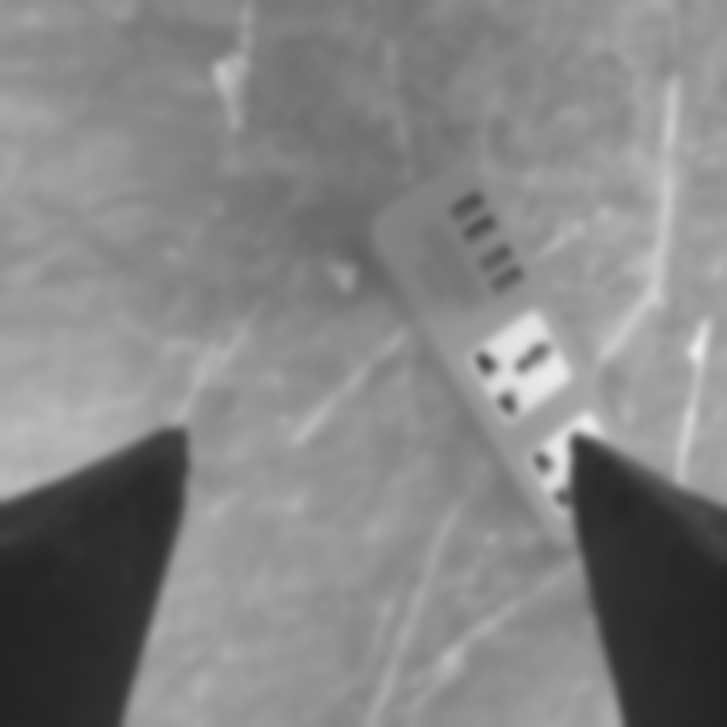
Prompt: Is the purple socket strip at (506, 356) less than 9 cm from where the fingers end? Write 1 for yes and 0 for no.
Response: 0

